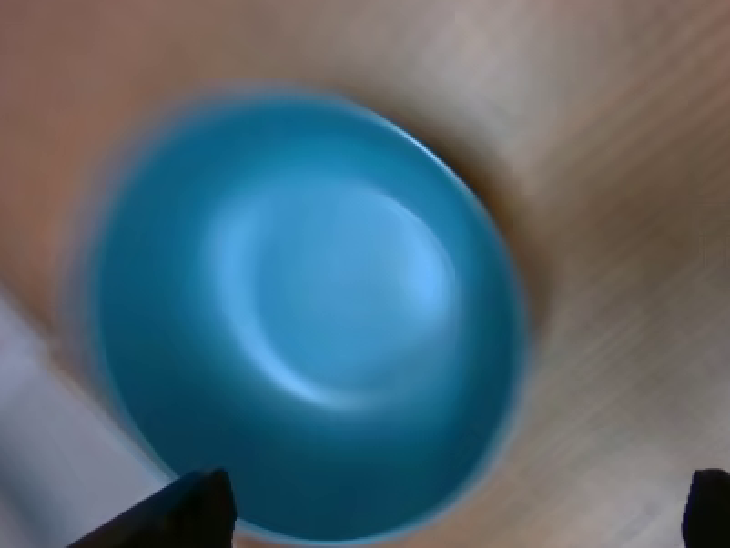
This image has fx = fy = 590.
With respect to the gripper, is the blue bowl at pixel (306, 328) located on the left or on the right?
My answer: left.
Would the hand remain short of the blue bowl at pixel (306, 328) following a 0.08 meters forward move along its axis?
Yes.
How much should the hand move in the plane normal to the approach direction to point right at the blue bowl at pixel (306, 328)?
It's 0.069 meters left and 0.064 meters down in the gripper's frame.
